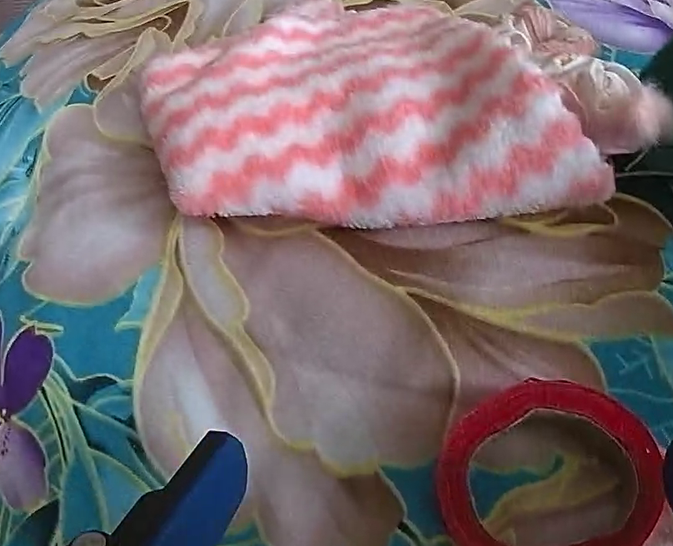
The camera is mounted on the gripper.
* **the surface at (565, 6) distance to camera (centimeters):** 21.6
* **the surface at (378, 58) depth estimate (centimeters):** 16.9
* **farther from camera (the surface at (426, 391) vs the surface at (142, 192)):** surface at (142, 192)
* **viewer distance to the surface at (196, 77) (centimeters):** 18.0
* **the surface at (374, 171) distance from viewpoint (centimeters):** 15.2
